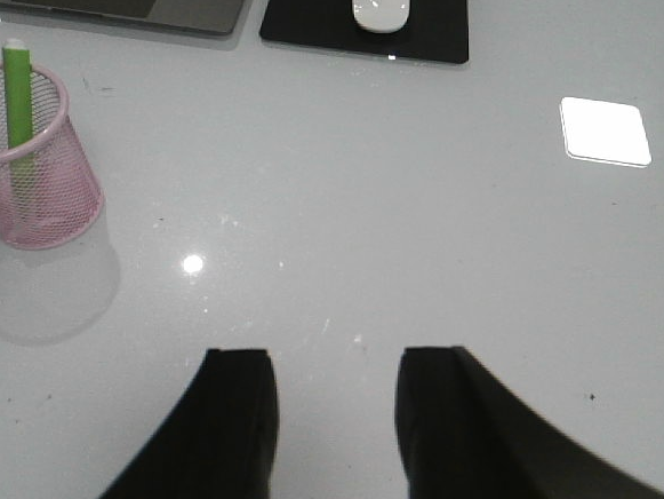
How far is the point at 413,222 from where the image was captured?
443mm

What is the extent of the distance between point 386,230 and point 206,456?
36.7cm

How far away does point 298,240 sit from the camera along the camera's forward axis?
0.43 meters

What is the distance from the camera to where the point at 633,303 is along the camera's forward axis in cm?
41.5

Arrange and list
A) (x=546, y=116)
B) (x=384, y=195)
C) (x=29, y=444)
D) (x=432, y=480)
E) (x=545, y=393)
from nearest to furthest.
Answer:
(x=432, y=480), (x=29, y=444), (x=545, y=393), (x=384, y=195), (x=546, y=116)

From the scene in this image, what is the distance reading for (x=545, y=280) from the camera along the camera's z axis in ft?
1.38

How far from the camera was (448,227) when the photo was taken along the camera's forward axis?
44.3 centimetres

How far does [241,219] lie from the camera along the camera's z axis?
1.423 ft

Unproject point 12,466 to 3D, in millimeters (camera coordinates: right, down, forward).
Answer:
(-185, 125, 327)

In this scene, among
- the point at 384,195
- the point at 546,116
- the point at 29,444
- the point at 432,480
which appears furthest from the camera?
the point at 546,116

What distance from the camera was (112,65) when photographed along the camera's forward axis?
0.52m

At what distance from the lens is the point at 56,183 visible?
14.63 inches

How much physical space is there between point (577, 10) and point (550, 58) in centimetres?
9.8

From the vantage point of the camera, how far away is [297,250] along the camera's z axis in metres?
0.42

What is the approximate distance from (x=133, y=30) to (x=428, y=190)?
1.093 feet

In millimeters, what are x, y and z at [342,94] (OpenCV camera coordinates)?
(10, -144, 521)

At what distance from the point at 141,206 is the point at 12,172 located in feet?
0.35

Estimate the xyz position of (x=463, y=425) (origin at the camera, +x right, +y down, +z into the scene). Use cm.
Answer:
(2.0, 2.7, 8.7)

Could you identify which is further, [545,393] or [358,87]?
[358,87]

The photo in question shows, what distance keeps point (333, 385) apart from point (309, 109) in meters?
0.26

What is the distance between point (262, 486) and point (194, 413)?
0.02 m

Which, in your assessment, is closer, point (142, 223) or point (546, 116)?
point (142, 223)

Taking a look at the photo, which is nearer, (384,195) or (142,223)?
(142,223)
